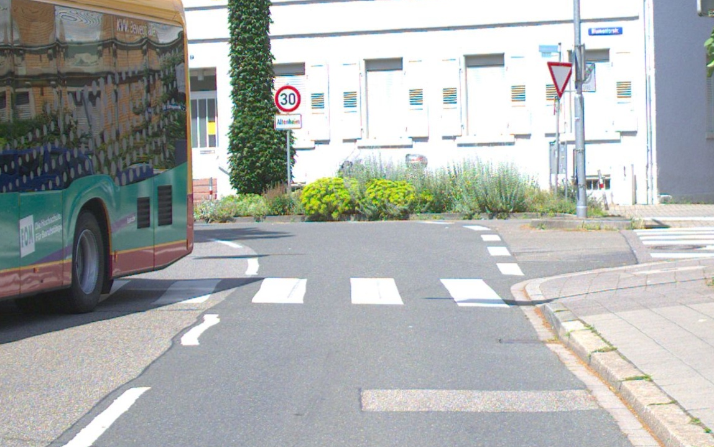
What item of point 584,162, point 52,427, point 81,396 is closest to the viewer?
point 52,427

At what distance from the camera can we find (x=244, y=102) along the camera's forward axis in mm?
52424

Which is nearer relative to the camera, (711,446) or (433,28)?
(711,446)

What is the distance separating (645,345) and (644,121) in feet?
110

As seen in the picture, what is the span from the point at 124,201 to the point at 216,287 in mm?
2891

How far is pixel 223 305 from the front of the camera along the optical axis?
1990cm

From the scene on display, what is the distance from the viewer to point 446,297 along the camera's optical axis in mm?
21279

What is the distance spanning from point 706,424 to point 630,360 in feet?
11.1

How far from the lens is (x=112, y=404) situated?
40.6ft

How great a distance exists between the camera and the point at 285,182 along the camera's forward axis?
46.6 m

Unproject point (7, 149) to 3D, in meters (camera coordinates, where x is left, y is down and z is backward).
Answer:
(2.89, -0.61, -17.77)

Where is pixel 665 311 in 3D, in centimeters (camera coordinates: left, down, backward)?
(-255, 72, -1755)

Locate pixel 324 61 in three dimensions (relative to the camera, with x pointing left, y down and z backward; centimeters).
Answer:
(79, -388, -5154)

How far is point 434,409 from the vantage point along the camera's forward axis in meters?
12.2

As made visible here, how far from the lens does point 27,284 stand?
1765 cm

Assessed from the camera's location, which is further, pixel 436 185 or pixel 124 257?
pixel 436 185

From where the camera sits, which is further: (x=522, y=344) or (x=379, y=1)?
(x=379, y=1)

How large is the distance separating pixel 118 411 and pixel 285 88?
114 ft

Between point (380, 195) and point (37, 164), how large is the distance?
25.7 m

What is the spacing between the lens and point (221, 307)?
19932 millimetres

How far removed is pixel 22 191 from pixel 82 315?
2009 mm

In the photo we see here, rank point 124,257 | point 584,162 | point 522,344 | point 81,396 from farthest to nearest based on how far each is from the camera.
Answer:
point 584,162
point 124,257
point 522,344
point 81,396

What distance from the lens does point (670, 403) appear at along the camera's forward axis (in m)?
11.9
